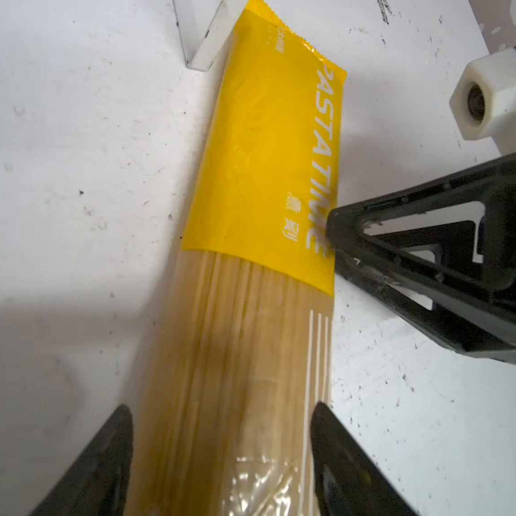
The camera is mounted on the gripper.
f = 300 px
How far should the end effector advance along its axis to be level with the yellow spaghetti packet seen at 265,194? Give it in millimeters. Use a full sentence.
The fingertips would draw level with the yellow spaghetti packet seen at 265,194 after a forward move of 77 mm.
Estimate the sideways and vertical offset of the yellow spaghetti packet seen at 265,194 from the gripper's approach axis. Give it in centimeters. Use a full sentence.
In the tool frame, pointing the fingers straight at the yellow spaghetti packet seen at 265,194 calls for a shift of 2.3 cm right and 4.2 cm up.
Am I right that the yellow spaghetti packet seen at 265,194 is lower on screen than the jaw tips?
No.
